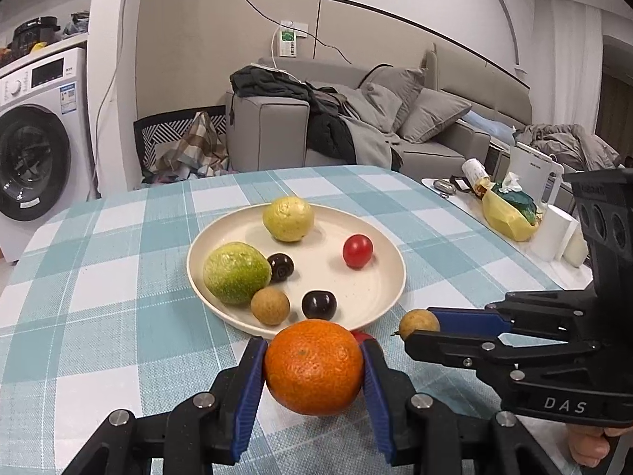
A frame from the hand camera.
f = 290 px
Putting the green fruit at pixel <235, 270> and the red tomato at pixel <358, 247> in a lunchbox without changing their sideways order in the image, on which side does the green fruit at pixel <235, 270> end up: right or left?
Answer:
left
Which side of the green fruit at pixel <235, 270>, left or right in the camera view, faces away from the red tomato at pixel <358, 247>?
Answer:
left
